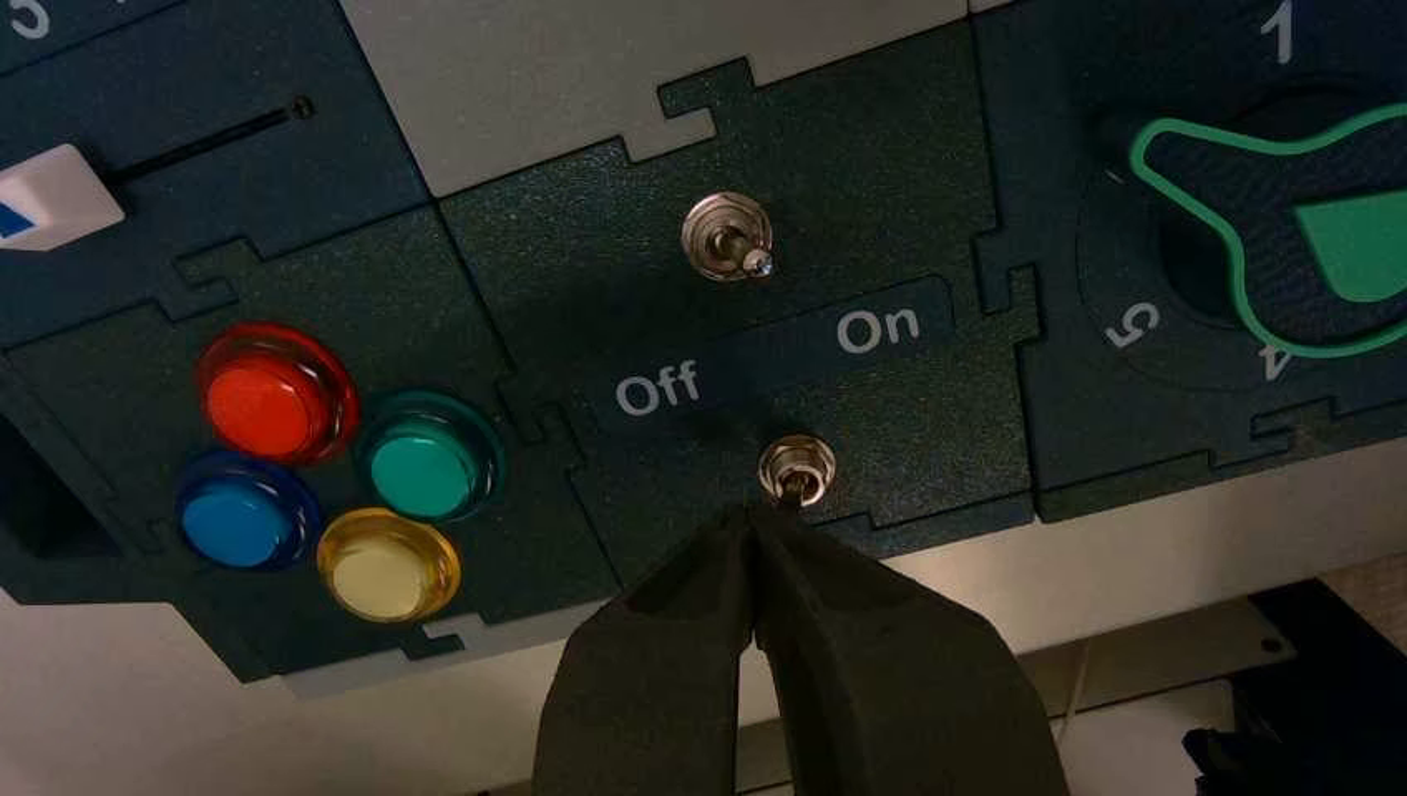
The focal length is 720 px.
How wide must the gripper open to fit around the twin toggle? -> 1.7 cm
How far into the scene is the bottom switch, counting from the camera? -> 15.5 cm
